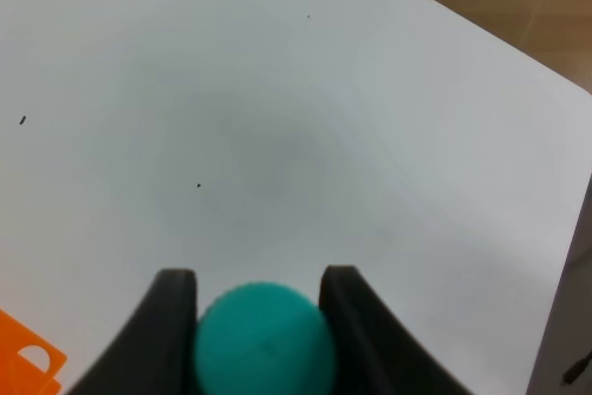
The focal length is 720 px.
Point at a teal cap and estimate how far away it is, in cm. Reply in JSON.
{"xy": [265, 360], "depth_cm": 9.4}
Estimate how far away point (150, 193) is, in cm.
42.6
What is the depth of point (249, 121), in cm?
46.9
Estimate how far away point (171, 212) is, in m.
0.421
